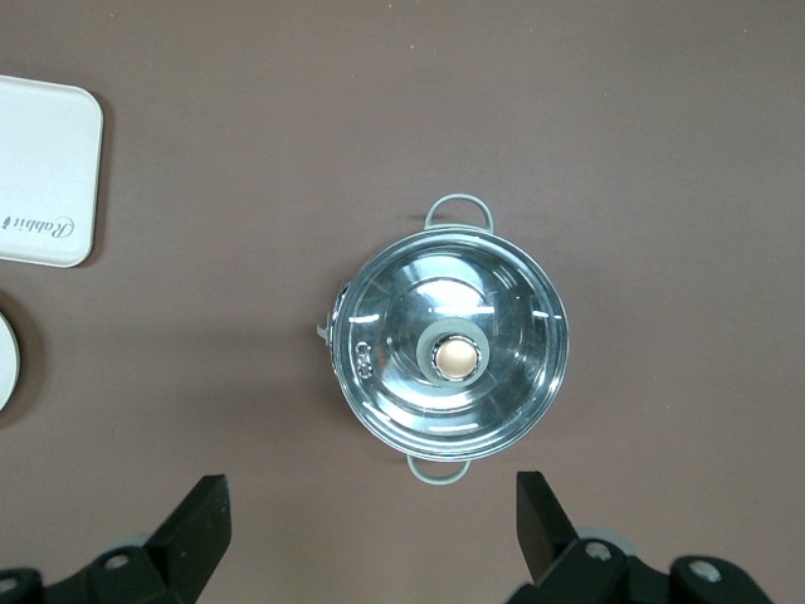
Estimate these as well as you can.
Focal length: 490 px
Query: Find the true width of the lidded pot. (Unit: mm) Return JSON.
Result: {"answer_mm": 244}
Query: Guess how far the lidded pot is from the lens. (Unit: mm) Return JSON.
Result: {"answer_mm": 444}
